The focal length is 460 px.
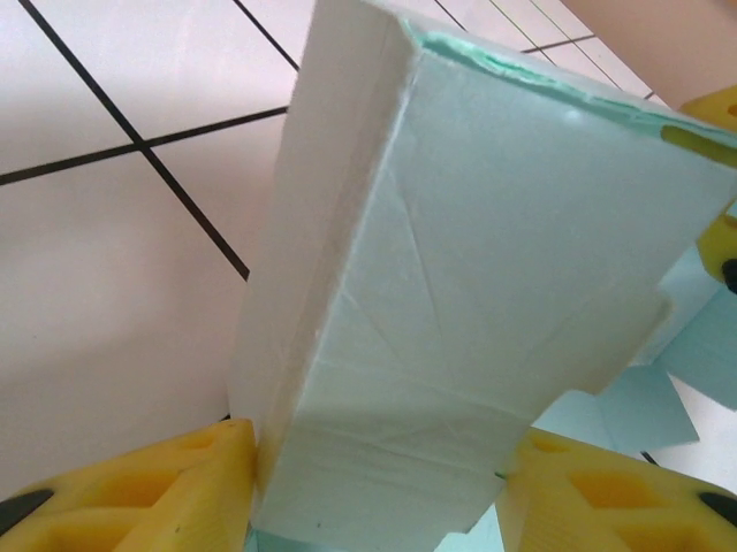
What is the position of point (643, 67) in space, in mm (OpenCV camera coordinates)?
(357, -273, 582)

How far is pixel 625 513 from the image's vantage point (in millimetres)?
60

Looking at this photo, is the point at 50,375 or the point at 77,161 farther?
the point at 77,161

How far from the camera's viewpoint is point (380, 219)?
61 mm

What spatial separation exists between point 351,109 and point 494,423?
0.184 feet

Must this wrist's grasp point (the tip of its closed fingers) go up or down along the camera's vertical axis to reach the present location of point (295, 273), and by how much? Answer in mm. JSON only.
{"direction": "up", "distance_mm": 35}

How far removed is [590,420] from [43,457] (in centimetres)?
20.0

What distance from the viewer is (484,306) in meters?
0.066

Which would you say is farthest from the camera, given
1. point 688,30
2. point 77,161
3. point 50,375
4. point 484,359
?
point 688,30

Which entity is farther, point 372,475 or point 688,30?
point 688,30

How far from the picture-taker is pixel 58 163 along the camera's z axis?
0.485ft

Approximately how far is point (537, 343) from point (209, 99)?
7.06 inches

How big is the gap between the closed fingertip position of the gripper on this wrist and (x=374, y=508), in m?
0.012

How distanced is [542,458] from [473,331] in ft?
0.085

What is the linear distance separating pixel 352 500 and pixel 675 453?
0.201 m

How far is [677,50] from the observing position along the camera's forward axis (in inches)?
21.99

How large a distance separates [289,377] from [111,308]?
8.1 centimetres

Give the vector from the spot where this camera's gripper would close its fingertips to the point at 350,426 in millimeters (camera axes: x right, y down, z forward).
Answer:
(-4, -9, -15)

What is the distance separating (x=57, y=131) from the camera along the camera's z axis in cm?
15.4

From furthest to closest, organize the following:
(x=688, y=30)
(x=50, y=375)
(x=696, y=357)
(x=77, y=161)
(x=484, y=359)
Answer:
(x=688, y=30) → (x=696, y=357) → (x=77, y=161) → (x=50, y=375) → (x=484, y=359)

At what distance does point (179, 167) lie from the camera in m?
0.170

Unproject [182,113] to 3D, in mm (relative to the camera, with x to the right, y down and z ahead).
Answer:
(-75, -67, 184)

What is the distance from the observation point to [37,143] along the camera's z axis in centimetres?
14.8

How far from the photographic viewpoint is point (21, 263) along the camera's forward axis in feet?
0.418

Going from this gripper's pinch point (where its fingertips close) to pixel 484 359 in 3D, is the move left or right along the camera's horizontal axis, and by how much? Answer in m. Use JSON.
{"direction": "right", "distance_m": 0.017}

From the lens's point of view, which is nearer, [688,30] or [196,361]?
[196,361]

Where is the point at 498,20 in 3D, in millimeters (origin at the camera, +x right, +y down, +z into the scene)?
(122, -241, 420)
